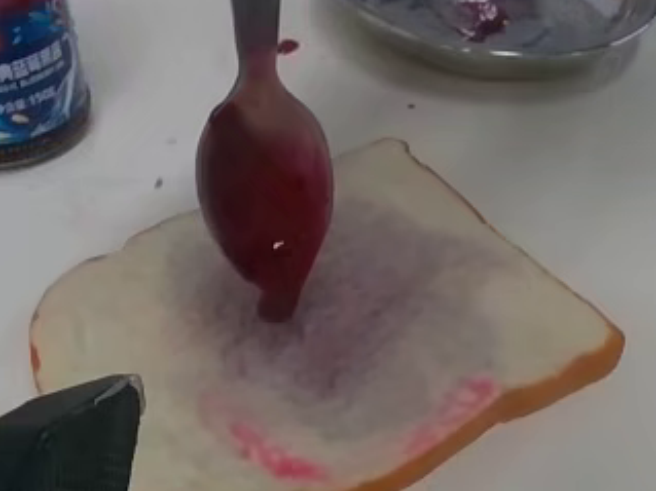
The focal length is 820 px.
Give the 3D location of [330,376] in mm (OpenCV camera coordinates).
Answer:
(1, 32, 196)

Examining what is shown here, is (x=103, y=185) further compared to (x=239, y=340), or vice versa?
(x=103, y=185)

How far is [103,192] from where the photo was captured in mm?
264

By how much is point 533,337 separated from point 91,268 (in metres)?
0.12

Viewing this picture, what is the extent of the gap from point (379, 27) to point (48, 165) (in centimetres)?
13.2

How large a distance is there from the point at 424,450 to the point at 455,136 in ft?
0.48

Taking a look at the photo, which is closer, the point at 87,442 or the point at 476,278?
the point at 87,442

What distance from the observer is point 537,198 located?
0.893 ft

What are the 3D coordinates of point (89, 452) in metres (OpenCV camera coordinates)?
(-0.025, 0.022, 0.084)

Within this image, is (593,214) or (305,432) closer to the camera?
(305,432)

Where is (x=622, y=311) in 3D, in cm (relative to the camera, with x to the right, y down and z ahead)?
(8.6, 1.9, 23.4)

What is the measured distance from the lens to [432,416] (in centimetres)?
18.9

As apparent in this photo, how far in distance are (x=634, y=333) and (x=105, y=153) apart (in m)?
0.18

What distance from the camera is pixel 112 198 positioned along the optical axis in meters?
0.26

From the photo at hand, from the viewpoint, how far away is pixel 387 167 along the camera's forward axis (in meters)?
0.26

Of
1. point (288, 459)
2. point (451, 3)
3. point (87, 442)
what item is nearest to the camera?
point (87, 442)

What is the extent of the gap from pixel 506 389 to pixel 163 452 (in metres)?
0.08

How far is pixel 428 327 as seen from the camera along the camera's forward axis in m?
0.21

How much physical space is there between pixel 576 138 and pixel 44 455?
0.26 meters

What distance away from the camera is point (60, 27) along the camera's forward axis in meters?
0.26

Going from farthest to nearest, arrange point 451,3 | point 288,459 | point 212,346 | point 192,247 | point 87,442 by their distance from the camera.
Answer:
1. point 451,3
2. point 192,247
3. point 212,346
4. point 288,459
5. point 87,442

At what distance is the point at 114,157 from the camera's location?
27.8 centimetres

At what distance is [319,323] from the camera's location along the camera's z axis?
0.685 feet
